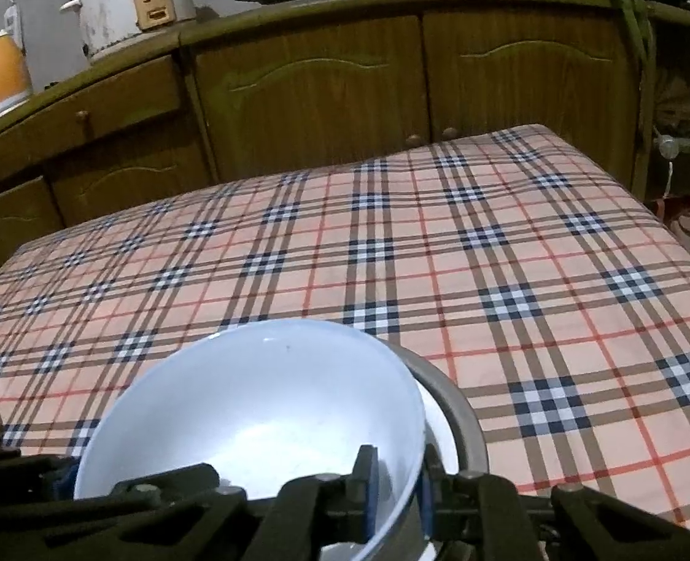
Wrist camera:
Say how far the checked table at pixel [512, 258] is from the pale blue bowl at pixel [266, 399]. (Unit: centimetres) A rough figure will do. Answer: 25 centimetres
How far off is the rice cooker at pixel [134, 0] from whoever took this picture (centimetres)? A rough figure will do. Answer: 74 centimetres
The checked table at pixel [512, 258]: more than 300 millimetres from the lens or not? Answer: yes
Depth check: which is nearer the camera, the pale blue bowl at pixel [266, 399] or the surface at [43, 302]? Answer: the pale blue bowl at pixel [266, 399]
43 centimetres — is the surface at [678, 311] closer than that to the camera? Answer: yes
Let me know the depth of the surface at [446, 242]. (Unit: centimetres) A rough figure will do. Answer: 40 centimetres
